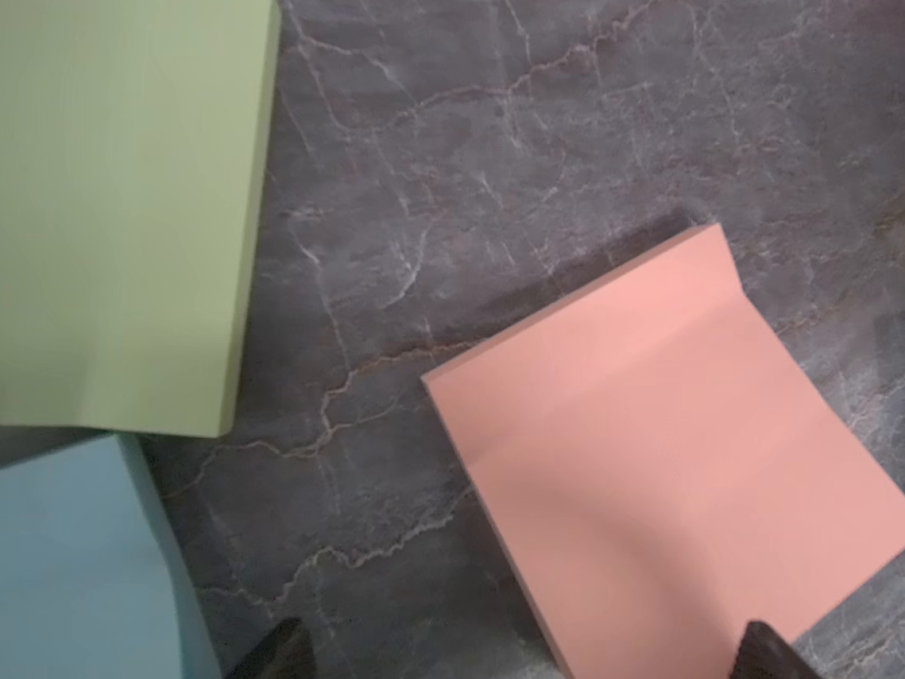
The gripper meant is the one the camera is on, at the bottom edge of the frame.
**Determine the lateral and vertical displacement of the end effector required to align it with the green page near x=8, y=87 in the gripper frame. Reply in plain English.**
Move the gripper 81 millimeters left and 85 millimeters up.

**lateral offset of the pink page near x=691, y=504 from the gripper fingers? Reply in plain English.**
Probably 34 millimeters right.

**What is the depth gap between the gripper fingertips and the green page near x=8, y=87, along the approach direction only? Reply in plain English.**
Roughly 31 millimeters ahead of the tips.

